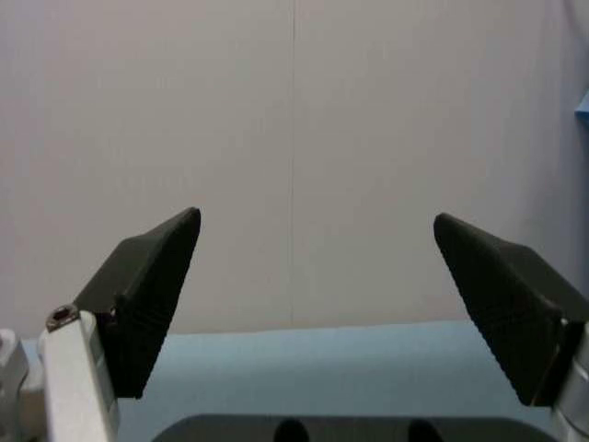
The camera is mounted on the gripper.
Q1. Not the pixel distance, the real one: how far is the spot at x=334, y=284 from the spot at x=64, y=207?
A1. 23.0 inches.

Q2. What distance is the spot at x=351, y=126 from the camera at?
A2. 27.3 inches.

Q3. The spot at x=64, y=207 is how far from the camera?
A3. 23.8 inches.

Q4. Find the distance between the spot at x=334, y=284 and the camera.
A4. 27.3 inches.

